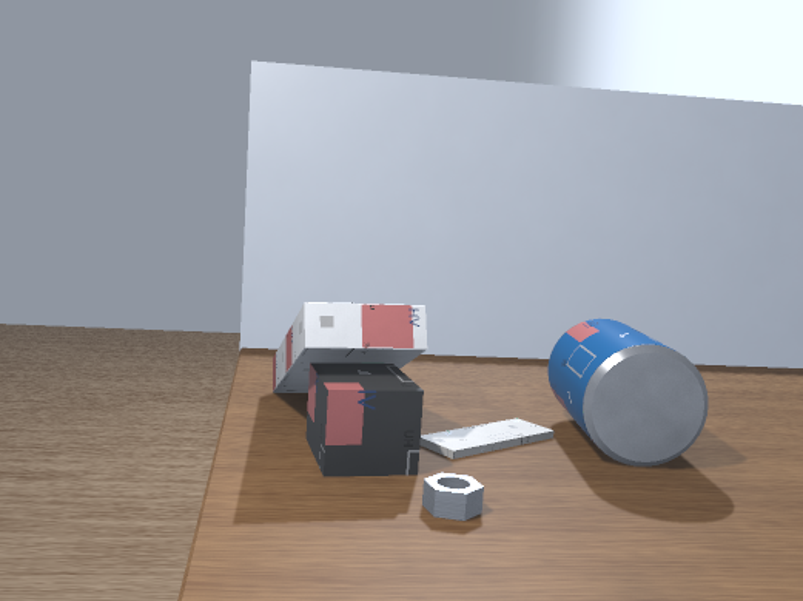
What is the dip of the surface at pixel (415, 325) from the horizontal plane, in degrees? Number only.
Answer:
67
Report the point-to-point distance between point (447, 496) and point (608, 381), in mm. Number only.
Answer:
142
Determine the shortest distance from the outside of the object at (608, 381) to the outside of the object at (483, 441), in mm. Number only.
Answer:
15
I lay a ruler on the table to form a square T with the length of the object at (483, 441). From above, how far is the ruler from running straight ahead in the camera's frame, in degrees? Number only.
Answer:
40
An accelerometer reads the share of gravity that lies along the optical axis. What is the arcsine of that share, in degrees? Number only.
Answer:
7
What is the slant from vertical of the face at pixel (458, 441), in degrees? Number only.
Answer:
89
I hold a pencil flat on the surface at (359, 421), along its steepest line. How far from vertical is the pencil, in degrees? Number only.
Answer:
0
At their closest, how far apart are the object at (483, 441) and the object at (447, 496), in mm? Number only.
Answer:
65
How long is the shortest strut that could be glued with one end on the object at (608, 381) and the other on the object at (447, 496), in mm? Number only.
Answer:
106
